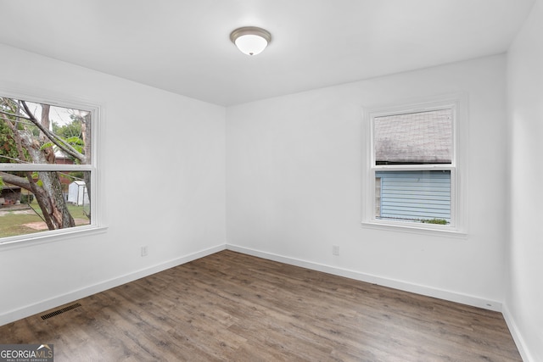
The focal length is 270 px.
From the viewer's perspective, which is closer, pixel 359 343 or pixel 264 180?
pixel 359 343

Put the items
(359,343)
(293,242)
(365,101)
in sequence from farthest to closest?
1. (293,242)
2. (365,101)
3. (359,343)

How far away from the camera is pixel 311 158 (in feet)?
12.5

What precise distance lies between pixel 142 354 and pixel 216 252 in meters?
2.56

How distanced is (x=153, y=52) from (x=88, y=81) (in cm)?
100

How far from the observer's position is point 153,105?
3.66 meters

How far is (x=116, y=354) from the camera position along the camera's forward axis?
2047 mm

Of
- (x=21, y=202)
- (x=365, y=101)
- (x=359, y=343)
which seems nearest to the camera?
(x=359, y=343)

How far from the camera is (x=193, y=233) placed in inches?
167

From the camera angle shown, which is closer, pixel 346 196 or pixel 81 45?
pixel 81 45

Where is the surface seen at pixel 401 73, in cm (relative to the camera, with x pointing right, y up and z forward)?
(151, 125, 313)

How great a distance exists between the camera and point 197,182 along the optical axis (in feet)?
14.2

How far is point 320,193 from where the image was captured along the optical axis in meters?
3.76

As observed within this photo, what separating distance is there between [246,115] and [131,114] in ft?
5.75

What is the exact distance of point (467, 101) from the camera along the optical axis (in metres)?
2.77

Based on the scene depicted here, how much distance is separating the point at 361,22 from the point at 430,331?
2646 millimetres

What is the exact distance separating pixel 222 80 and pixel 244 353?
2949 mm

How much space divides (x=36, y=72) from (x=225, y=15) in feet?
6.76

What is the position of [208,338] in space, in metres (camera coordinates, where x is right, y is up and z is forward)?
(-0.53, -1.32, 2.26)

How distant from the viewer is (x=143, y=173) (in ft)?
11.8

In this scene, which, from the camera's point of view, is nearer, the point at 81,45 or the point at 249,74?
the point at 81,45

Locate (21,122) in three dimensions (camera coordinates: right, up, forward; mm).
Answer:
(-2463, 577, 2664)

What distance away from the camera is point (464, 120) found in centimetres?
279
